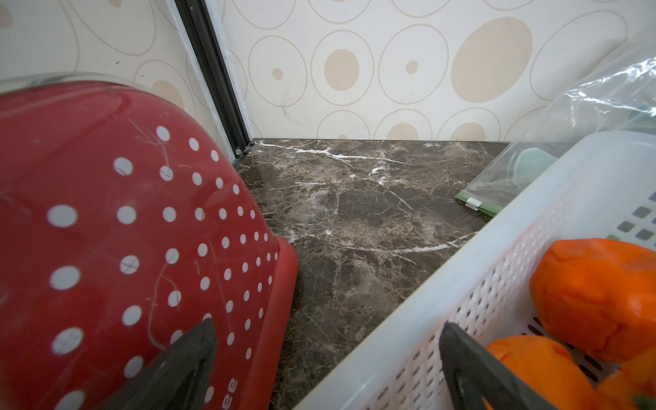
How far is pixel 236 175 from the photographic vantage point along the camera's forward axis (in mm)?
150

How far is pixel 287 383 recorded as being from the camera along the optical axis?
0.173m

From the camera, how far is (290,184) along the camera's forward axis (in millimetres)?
339

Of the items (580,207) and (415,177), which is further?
(415,177)

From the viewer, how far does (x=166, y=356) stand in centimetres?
7.3

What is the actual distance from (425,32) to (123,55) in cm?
39.2

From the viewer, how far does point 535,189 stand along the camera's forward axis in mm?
160

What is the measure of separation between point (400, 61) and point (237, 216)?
351 millimetres

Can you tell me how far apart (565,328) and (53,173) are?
277 mm

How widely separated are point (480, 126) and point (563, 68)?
0.118 metres

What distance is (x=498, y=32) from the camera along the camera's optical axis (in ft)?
1.051

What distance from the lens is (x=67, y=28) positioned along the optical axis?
0.217 metres

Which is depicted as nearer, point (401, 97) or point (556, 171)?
point (556, 171)

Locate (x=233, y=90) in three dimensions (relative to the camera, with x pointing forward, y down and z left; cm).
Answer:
(42.6, -19.6, 17.0)

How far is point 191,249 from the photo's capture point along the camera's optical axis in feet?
0.352

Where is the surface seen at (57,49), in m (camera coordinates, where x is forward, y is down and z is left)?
(0.210, -0.133, 0.246)

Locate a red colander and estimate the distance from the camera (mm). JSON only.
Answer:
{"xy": [123, 231], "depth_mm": 81}

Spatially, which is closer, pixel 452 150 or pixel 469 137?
pixel 452 150

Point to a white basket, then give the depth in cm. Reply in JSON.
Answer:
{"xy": [462, 270], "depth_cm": 12.3}
